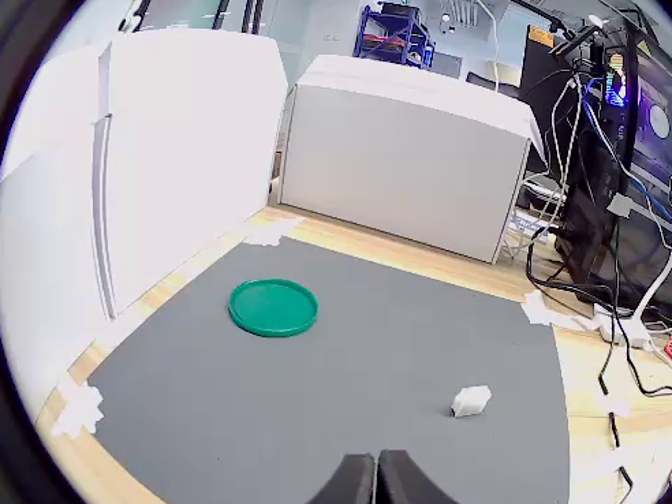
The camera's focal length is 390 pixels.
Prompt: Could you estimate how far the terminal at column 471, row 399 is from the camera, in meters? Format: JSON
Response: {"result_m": 0.256}

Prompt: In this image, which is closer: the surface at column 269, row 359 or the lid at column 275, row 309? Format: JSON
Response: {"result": "surface at column 269, row 359"}

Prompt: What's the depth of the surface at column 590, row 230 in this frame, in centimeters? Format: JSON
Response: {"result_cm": 45.3}

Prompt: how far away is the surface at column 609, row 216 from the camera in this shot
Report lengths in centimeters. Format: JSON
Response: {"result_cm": 39.5}

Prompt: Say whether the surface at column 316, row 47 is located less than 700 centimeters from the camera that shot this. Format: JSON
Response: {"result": true}

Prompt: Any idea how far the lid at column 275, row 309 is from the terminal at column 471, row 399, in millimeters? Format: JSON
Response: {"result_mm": 195}

